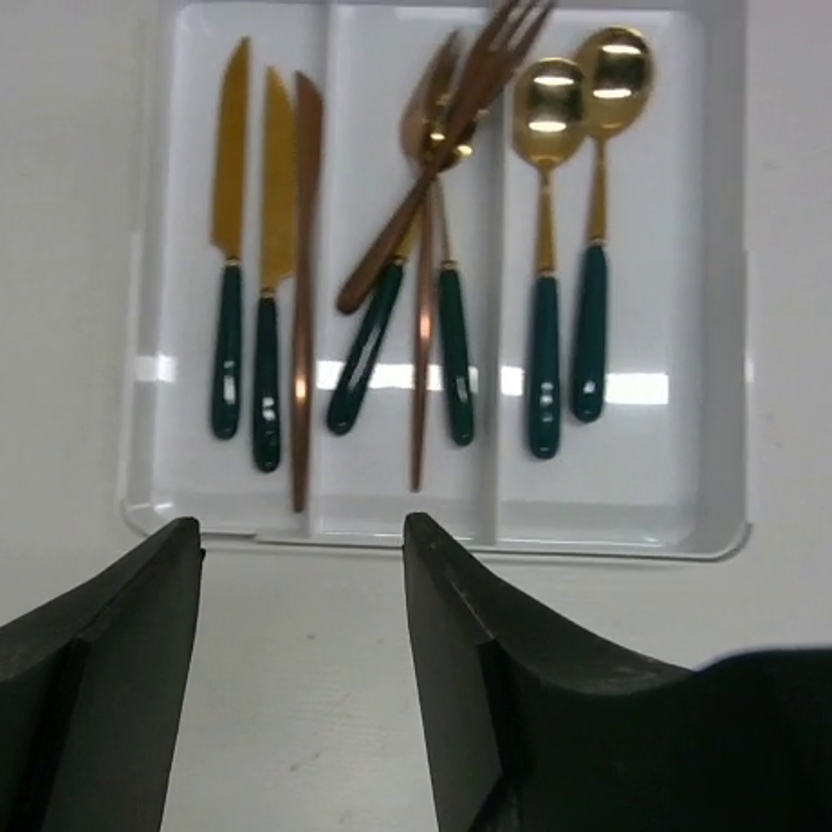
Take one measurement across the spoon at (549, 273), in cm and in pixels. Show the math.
Real span ≈ 18.5 cm
Opposite edges: (549, 60), (549, 457)
Apparent span = 457 - 60 = 397 px
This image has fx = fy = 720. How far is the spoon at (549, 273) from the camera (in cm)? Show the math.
Distance from the camera = focal length × real span / apparent span = 720 × 18.5 / 397 = 33.6 cm
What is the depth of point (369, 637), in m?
0.34
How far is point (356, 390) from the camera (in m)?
0.33
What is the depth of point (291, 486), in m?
0.34
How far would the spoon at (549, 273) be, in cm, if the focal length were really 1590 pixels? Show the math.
Distance from the camera = focal length × real span / apparent span = 1590 × 18.5 / 397 = 74.1 cm
